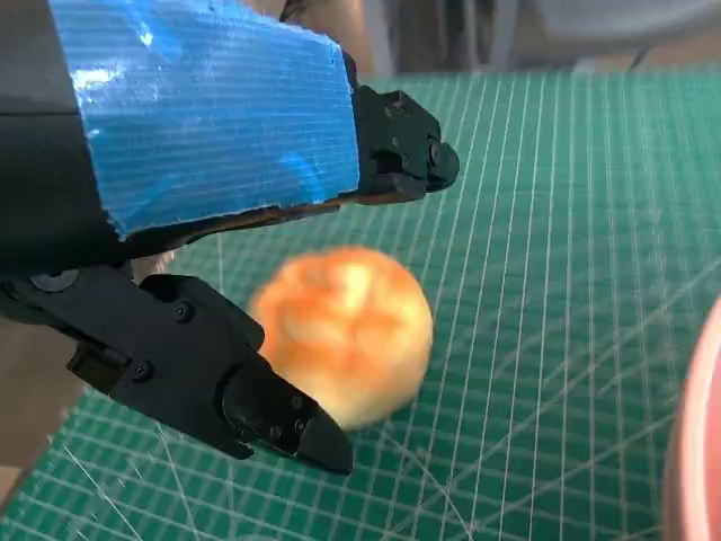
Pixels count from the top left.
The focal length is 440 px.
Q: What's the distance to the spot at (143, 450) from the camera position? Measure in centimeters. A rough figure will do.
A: 20 centimeters.
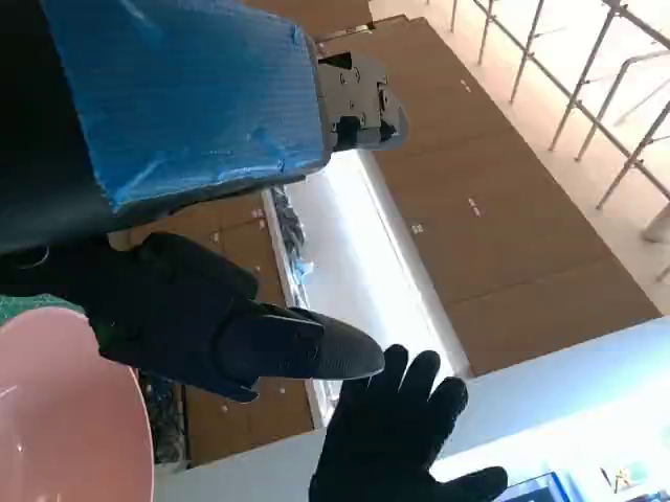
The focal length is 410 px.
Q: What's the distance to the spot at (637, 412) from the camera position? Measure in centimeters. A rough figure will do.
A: 102 centimeters.
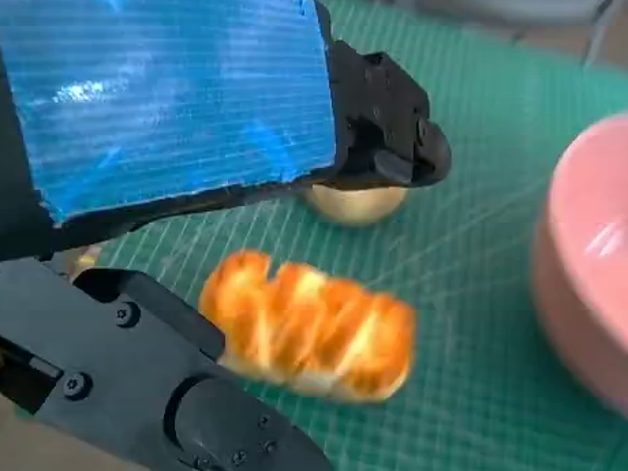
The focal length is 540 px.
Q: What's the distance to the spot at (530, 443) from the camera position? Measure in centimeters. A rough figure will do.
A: 27 centimeters.
